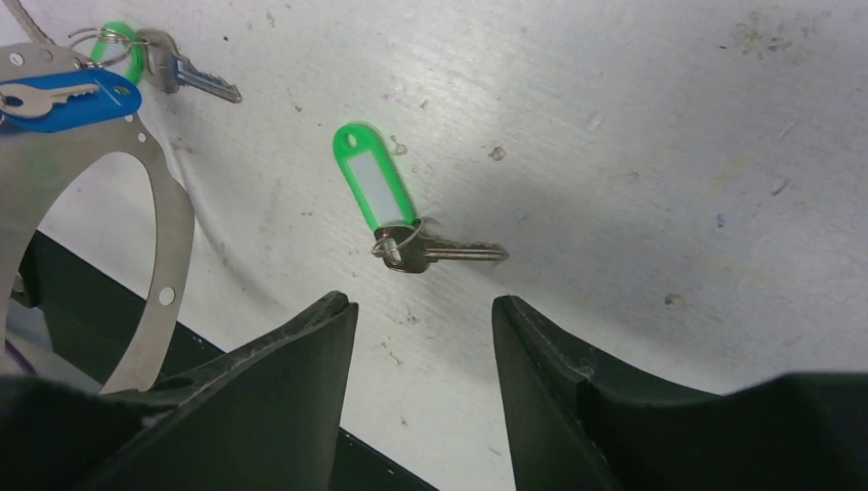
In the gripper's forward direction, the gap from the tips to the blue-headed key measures 5 cm.
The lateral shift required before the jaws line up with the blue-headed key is 12 cm to the left.
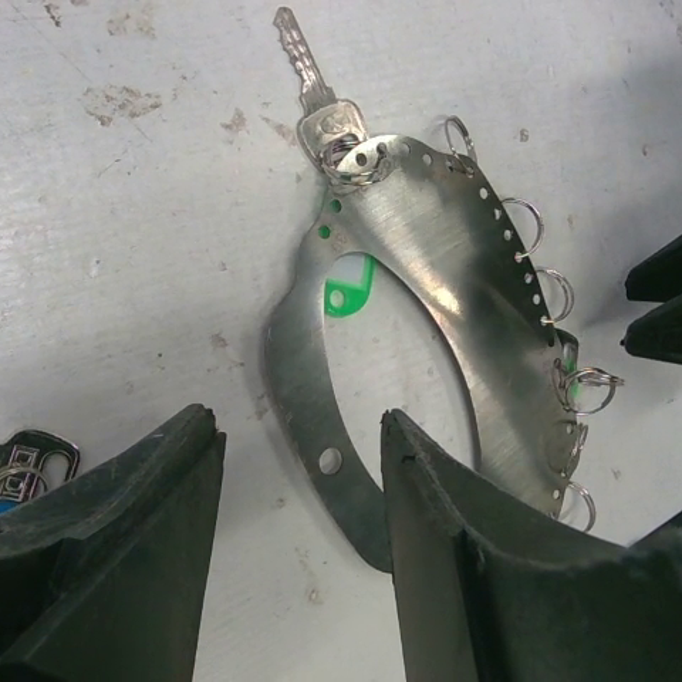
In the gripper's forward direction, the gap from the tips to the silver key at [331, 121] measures 11 cm.
